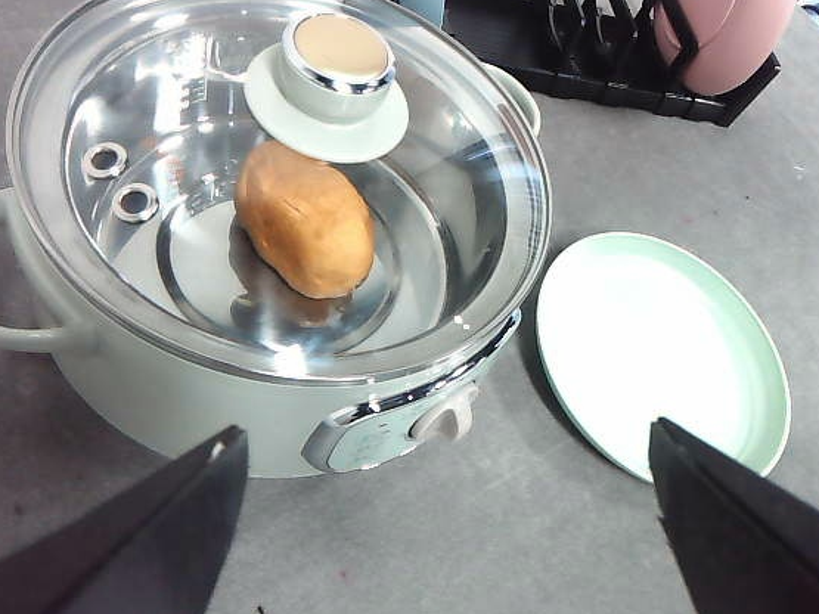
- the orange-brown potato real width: 85 millimeters
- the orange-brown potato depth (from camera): 339 millimeters
